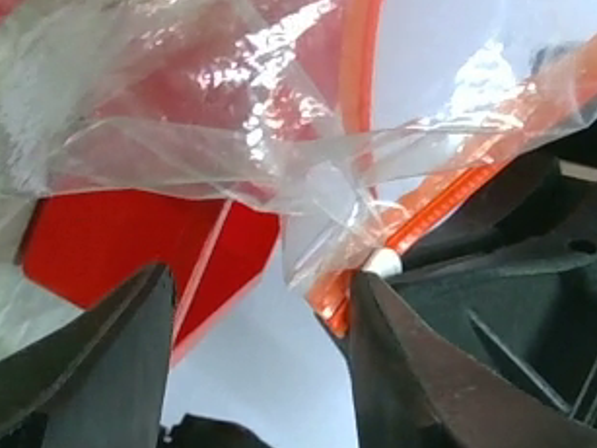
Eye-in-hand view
the surface at column 131, row 408 range from camera ... 11.3 cm
range to the surface at column 541, row 246 ... 20.6 cm
the surface at column 109, row 310 / the surface at column 541, row 246 distance ... 13.1 cm
the surface at column 395, row 378 → the surface at column 131, row 408 length ... 4.2 cm
range the surface at column 16, row 197 to the surface at column 596, row 125 ... 22.2 cm
range delta the surface at column 596, row 125 minus the surface at column 109, row 310 ... 15.1 cm
